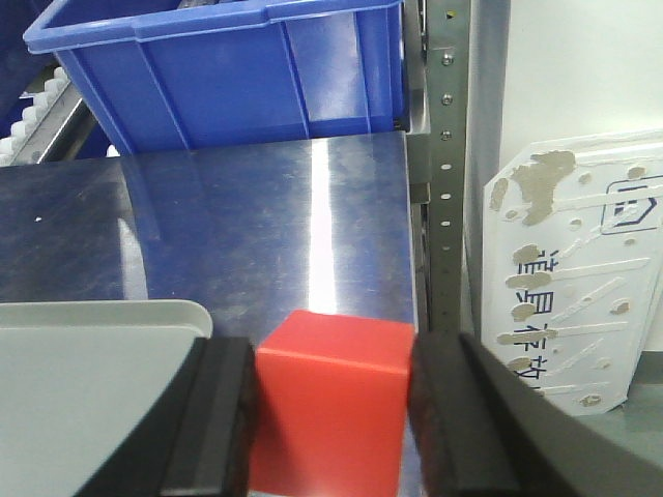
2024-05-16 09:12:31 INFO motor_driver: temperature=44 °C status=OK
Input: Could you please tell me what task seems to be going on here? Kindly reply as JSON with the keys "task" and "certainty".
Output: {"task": "holding or moving an object with a gripper", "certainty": "moderate"}
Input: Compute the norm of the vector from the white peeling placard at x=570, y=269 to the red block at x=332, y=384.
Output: roughly 832 mm
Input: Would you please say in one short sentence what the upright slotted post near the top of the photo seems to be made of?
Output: It seems to be made of metal.
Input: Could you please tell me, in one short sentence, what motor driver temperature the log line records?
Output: The log line records a motor driver temperature of 44 °C.
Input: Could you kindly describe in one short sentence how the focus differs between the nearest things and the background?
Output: The nearest things at the bottom are blurry, while the background is fairly sharp.
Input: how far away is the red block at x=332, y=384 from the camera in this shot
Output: roughly 105 mm
